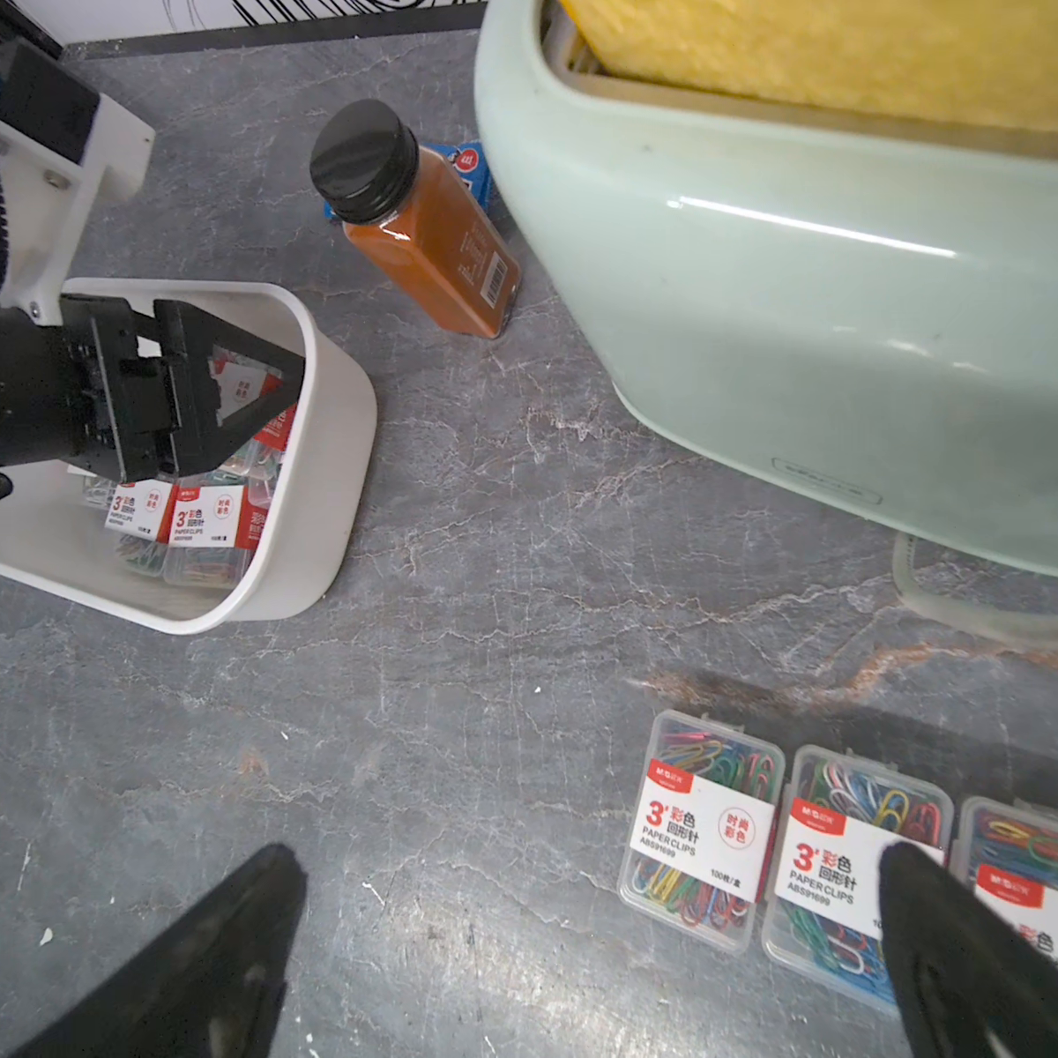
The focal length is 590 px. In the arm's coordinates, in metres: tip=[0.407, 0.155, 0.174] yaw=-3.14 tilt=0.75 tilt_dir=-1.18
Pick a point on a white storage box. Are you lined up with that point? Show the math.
White storage box: at (34, 538)
Where the gripper would land, going straight down: (715, 753)
Offset right in the picture: about -0.398 m
Offset up in the picture: about 0.097 m
Picture right, in the arm's axes = (cos(yaw), sin(yaw)) = (cos(-3.14), sin(-3.14)) = (-1.000, -0.002)
Picture up, in the arm's axes = (-sin(yaw), cos(yaw)) = (0.002, -1.000)
Move = offset right * picture right + offset up * picture up = -0.398 * (-1.000, -0.002) + 0.097 * (0.002, -1.000) = (0.398, -0.096) m
Goal = tip + move = (0.407, 0.155) + (0.398, -0.096) = (0.805, 0.059) m
Length of the move = sqrt(0.398^2 + (-0.096)^2) = 0.409 m
Lined up (within 0.02 m)? 0.409 >= 0.02, so no
